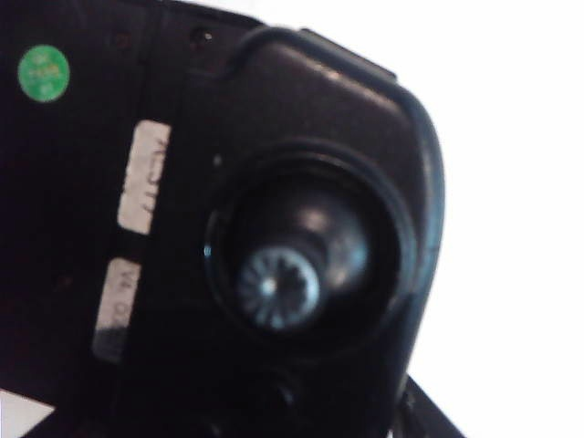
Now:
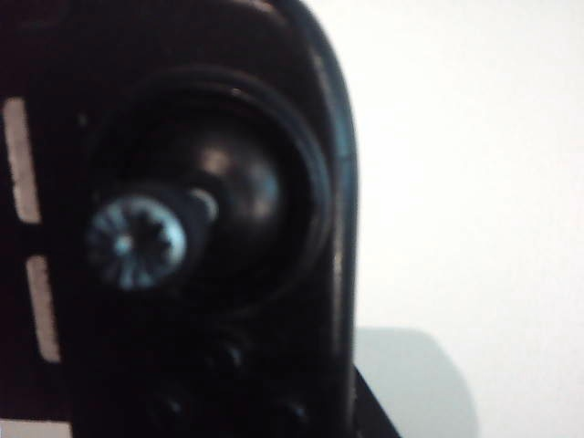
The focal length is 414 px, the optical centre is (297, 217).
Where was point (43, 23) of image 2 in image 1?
moved
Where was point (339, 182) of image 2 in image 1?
moved
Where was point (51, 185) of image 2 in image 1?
moved
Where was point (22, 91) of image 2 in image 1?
moved
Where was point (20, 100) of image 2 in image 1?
moved
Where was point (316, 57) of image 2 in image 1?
moved
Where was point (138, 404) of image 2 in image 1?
on the gripper
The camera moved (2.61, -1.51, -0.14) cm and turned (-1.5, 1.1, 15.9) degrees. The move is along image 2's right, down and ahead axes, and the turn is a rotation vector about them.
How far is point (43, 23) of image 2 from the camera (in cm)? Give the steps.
Same point in image 1: it moved, so can't triangulate
Estimated depth ≈ 5.9 cm
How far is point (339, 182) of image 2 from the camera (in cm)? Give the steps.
Same point in image 1: it moved, so can't triangulate
Estimated depth ≈ 5.4 cm
